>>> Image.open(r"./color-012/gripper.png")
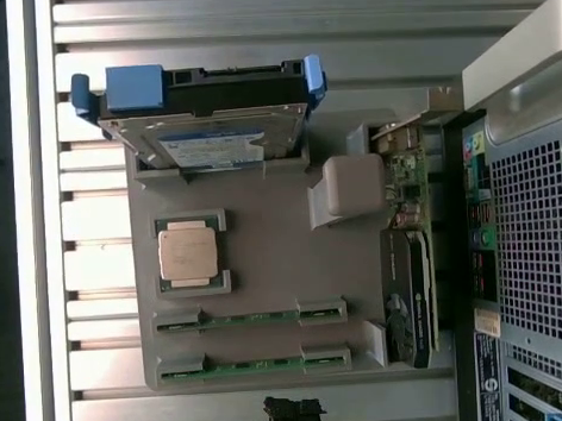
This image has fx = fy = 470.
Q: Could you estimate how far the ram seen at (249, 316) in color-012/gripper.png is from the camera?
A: 0.354 meters
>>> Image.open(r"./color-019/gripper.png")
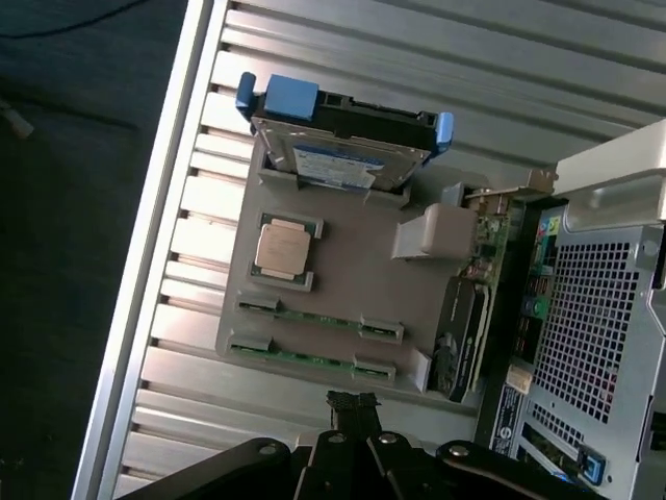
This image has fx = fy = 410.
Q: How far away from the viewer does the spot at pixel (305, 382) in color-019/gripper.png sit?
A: 0.373 meters
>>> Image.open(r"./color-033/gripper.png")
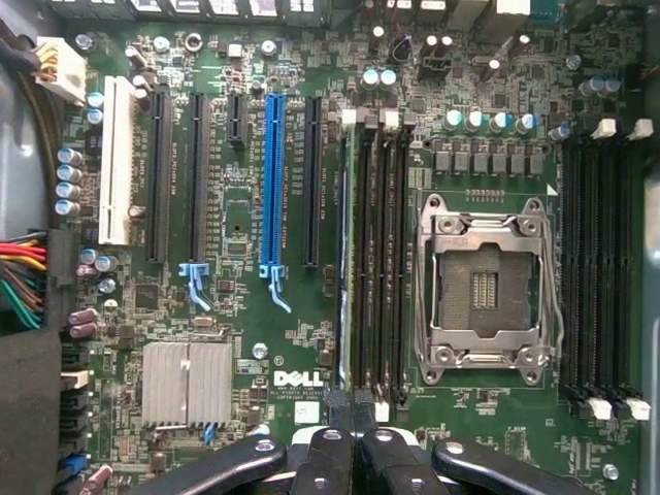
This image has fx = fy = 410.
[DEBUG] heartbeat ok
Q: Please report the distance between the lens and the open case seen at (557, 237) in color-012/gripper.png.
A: 0.261 meters
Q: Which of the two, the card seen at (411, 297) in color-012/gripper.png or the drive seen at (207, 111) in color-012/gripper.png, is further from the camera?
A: The card
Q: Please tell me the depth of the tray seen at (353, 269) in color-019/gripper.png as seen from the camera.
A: 0.369 meters
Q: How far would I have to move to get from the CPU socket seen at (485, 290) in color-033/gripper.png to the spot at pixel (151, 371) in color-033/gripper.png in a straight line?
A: 0.183 meters
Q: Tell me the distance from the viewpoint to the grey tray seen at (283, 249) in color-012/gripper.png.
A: 0.369 meters
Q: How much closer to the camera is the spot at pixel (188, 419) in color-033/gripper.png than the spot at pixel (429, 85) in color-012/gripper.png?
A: 0.184 meters
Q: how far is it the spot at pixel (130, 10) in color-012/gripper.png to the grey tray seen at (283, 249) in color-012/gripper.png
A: 0.232 meters
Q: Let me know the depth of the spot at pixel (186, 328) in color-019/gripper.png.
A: 0.373 meters
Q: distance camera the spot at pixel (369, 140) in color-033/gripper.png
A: 0.219 meters
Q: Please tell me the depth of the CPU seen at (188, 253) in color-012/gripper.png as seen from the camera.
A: 0.351 meters
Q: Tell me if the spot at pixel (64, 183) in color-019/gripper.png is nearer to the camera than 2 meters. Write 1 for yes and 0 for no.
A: 1
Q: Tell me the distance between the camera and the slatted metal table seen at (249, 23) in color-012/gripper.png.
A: 0.393 meters
